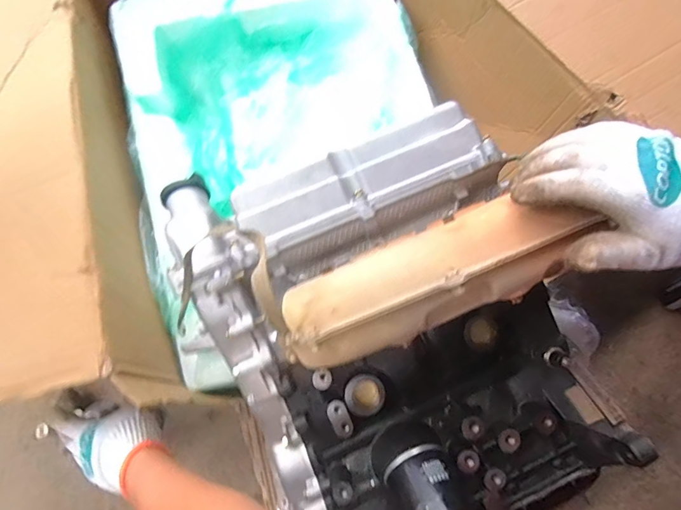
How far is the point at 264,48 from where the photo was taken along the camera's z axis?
2.523ft

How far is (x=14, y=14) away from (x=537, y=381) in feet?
2.890

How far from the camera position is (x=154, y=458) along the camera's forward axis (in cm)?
43.4

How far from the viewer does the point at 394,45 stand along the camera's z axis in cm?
72.2

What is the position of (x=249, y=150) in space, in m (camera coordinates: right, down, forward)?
(-0.159, -0.183, 0.719)

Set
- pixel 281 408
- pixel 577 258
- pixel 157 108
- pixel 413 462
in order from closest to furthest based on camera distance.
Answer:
pixel 577 258
pixel 413 462
pixel 281 408
pixel 157 108

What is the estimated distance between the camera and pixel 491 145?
1.480 feet

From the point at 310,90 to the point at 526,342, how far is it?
576mm

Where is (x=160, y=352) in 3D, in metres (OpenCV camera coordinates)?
(-0.234, 0.126, 0.533)

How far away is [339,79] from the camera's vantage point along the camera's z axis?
76.7 centimetres

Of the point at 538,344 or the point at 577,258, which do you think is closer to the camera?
the point at 577,258

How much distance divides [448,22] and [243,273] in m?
0.587

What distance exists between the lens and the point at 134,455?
443 millimetres

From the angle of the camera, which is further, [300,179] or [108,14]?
[108,14]

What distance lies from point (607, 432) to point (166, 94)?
77.8 centimetres

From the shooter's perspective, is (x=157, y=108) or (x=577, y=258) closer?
(x=577, y=258)

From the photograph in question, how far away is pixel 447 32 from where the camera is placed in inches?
28.23

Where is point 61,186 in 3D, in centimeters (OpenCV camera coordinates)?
(-33.0, -8.2, 48.7)

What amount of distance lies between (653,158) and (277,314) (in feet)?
1.016

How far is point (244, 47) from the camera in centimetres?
77.5

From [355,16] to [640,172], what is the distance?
1.989 feet

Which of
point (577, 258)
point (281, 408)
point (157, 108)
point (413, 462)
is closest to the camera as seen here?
point (577, 258)

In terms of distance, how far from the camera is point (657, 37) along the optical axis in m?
0.578
